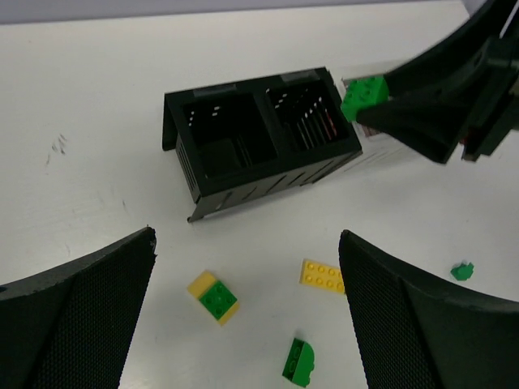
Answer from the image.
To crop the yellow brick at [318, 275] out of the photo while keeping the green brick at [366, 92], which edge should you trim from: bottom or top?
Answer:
Bottom.
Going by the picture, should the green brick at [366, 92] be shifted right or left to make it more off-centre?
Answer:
Right.
